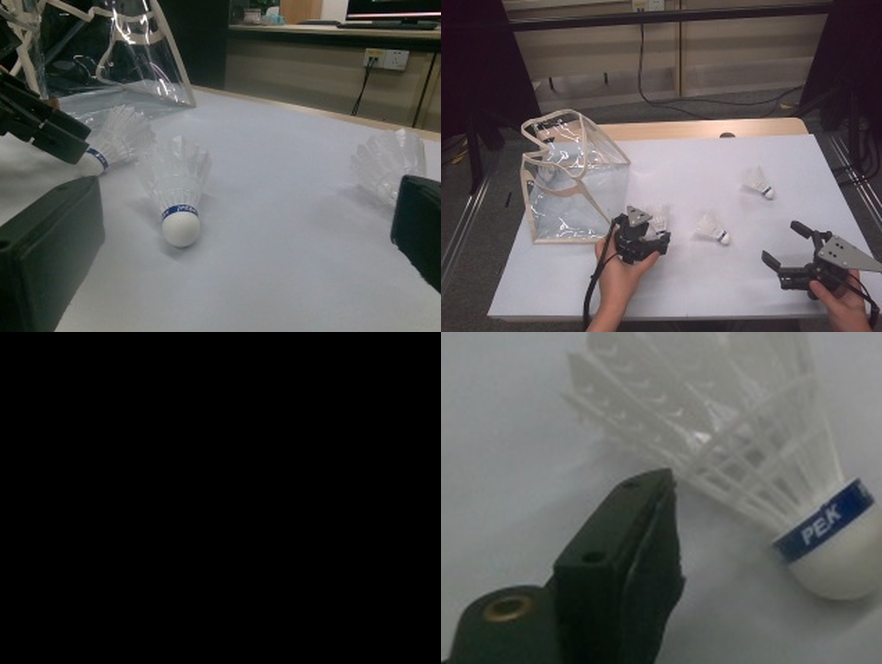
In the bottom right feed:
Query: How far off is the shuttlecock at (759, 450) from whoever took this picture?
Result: Looks like 3.7 inches.
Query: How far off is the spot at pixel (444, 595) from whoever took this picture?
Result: Looks like 5.3 inches.
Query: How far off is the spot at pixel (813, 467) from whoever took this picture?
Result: Looks like 3.7 inches.
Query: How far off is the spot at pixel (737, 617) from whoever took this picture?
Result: Looks like 5.0 inches.
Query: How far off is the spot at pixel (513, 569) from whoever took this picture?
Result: Looks like 5.4 inches.
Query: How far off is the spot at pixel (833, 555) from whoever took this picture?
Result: Looks like 3.6 inches.
